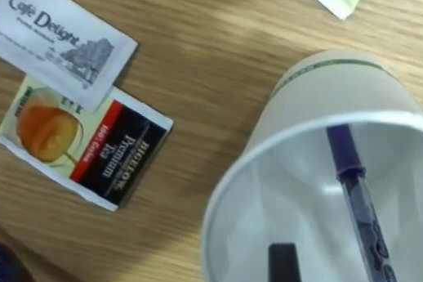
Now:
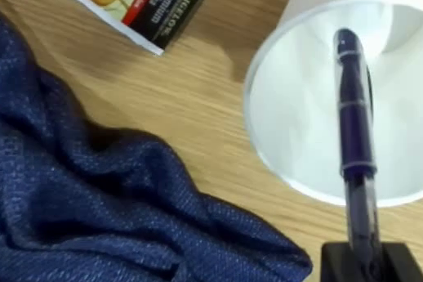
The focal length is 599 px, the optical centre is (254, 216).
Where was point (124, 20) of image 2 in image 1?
[72, 176]
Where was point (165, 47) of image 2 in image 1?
[119, 201]
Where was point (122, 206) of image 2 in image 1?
out of view
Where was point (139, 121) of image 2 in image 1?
out of view
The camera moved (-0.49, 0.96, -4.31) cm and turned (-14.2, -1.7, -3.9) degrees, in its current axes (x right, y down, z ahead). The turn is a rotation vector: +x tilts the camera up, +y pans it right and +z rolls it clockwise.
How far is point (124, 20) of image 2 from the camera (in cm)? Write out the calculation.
In image 1: (72, 176)
Lens distortion: small
Without the rotation = (72, 176) rotated by (14.2, 1.7, 3.9) degrees = (91, 10)
Parallax in x = 91 − 124 = -33 px
Pixels from centre = 91 − 254 = -163 px
Depth = (focal length × move right − pixels from centre × move ahead) / parallax = (599 × (-0.49) − (-163) × (-4.31)) / (-33) = (-293.51 − 702.53) / (-33) = -996.04 / (-33) = 30.2 cm
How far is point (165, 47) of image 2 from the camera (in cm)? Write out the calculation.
In image 1: (119, 201)
Lens distortion: small
Without the rotation = (119, 201) rotated by (14.2, 1.7, 3.9) degrees = (139, 40)
Parallax in x = 139 − 165 = -26 px
Pixels from centre = 139 − 254 = -115 px
Depth = (focal length × move right − pixels from centre × move ahead) / parallax = (599 × (-0.49) − (-115) × (-4.31)) / (-26) = (-293.51 − 495.65) / (-26) = -789.16 / (-26) = 30.4 cm
